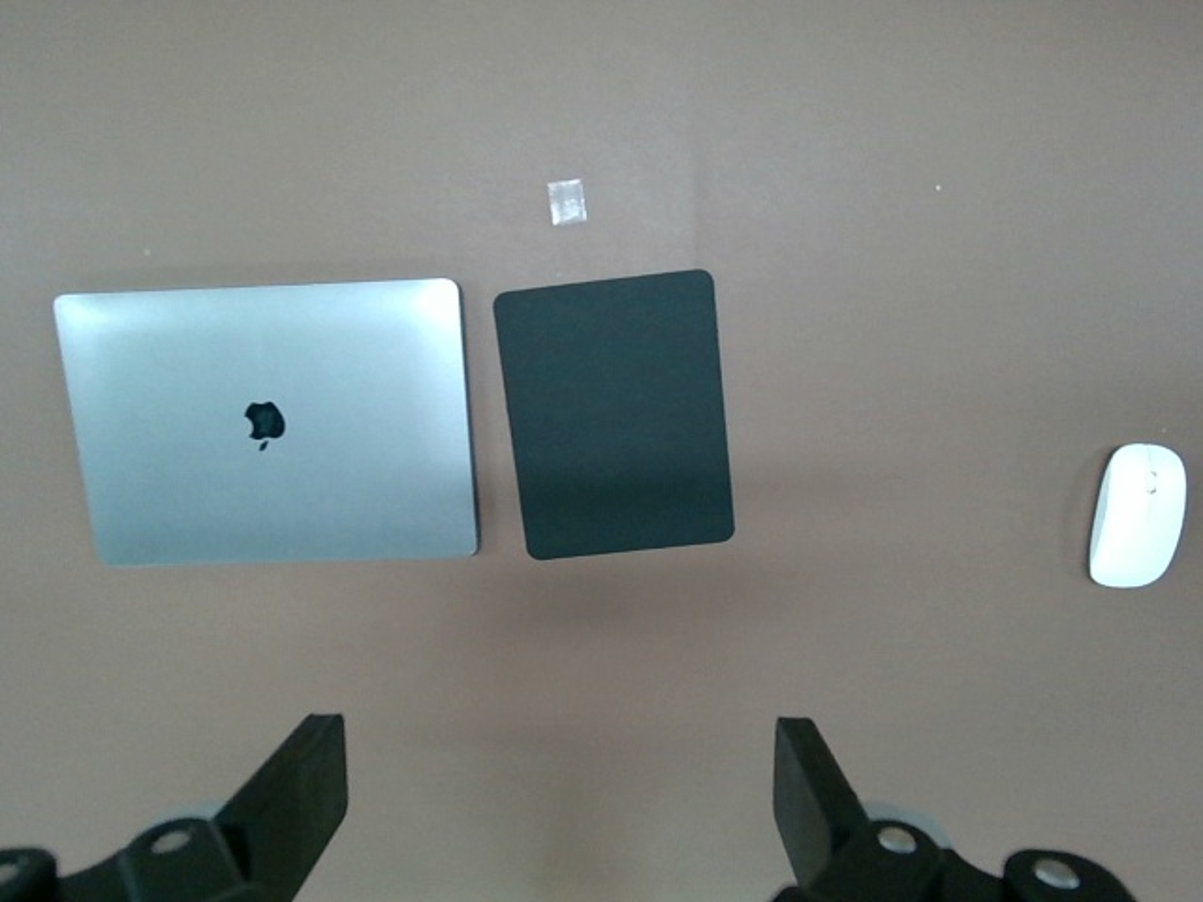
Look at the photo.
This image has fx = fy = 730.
Do you know how wide the laptop @ (282, 421) is? Report lengths in millimetres.
Answer:
About 207 millimetres.
Estimate depth: the laptop @ (282, 421). Report lengths in millimetres.
Answer:
About 546 millimetres.
The length of the laptop @ (282, 421) is what? Report lengths in millimetres.
Answer:
About 304 millimetres.
